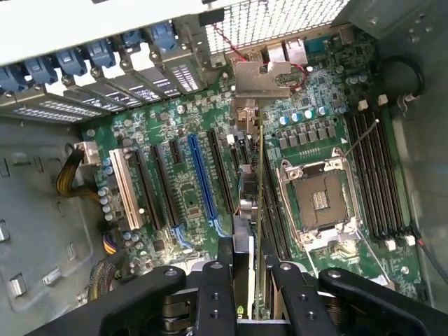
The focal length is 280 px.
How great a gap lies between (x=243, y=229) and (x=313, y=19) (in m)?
0.185

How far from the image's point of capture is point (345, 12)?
0.223 metres

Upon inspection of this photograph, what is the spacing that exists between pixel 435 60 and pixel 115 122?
0.968 ft

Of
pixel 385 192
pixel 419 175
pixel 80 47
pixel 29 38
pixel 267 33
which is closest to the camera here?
pixel 29 38

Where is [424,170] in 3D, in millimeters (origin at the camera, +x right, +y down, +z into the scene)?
(190, -1, 257)

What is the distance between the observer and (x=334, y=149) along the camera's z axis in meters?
0.288

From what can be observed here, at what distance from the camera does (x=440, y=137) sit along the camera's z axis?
0.229 metres

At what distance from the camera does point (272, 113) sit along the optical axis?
0.287 m

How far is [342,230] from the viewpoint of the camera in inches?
11.36

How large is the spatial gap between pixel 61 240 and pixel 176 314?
187 millimetres

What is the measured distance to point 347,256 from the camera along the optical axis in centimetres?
29.7

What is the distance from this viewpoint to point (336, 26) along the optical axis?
0.827ft

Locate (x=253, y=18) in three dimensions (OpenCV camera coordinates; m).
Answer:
(0.021, -0.109, 0.194)

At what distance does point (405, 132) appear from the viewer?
0.887ft

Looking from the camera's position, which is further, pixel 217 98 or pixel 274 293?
pixel 217 98

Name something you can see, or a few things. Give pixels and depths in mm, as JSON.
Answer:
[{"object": "motherboard", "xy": [189, 200], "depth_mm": 297}, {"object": "processor socket", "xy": [319, 200], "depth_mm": 292}]

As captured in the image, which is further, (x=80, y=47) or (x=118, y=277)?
(x=118, y=277)

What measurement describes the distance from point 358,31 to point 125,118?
25.1 centimetres
